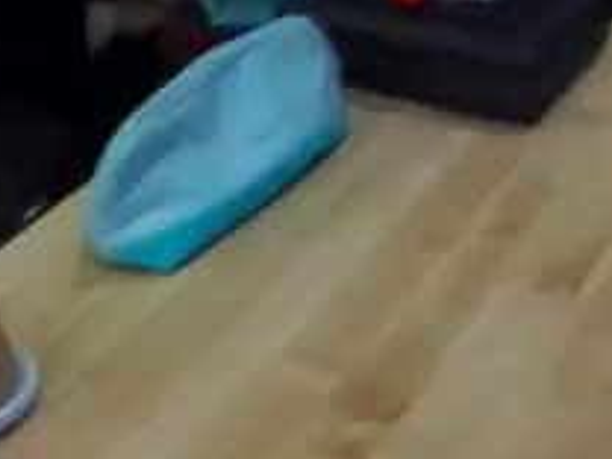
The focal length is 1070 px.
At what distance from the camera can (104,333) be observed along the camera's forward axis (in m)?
0.65

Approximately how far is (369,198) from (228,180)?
3.91 inches

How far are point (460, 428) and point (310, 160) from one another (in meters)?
0.28

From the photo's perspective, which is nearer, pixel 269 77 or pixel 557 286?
pixel 557 286

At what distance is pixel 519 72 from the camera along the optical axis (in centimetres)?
77.2

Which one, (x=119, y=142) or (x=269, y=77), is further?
(x=269, y=77)

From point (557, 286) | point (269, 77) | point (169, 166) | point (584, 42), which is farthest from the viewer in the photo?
point (584, 42)

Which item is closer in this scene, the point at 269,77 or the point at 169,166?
the point at 169,166

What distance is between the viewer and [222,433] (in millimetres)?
574

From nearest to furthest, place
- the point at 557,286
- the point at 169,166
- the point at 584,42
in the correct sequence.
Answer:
the point at 557,286 < the point at 169,166 < the point at 584,42

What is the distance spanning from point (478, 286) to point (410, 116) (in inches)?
8.47

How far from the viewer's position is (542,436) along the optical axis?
546mm

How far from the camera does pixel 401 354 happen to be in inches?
24.00

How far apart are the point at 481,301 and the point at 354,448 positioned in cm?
14.0

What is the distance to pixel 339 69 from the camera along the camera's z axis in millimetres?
865

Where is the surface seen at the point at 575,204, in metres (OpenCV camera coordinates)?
(0.182, -0.017, 0.714)

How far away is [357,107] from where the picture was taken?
849mm

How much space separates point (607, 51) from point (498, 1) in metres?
0.12

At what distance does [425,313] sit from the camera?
0.64 meters

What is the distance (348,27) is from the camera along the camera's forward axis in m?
0.83

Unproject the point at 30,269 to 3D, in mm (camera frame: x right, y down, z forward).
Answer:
(-175, 27, 714)

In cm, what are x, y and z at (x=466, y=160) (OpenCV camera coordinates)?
(11.6, -4.9, 77.1)

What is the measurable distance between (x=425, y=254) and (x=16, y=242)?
274mm
